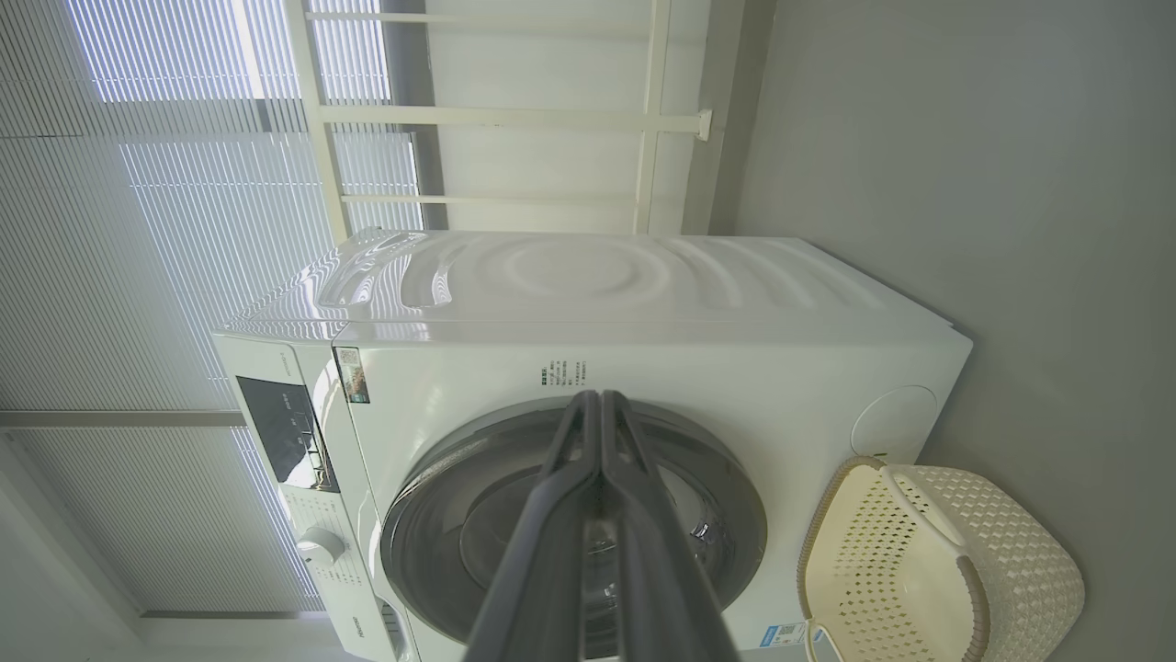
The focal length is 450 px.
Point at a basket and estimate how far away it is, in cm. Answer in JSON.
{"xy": [941, 580], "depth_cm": 56.3}
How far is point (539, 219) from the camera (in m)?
1.333
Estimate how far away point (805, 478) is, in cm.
57.0
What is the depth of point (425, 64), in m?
1.145
